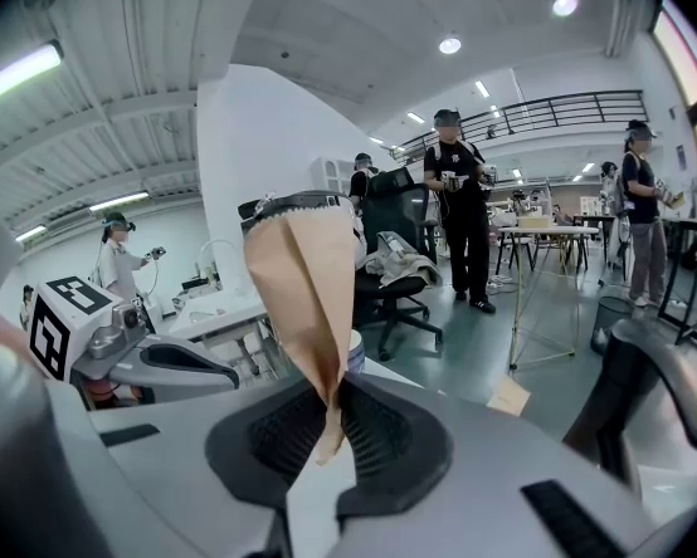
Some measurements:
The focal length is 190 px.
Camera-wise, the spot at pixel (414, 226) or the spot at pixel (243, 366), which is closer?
spot at pixel (414, 226)
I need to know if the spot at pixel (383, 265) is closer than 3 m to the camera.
yes
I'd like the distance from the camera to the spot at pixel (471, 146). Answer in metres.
1.2
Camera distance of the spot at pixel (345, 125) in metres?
2.8
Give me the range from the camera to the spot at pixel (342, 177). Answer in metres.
2.6
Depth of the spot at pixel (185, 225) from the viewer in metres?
3.4
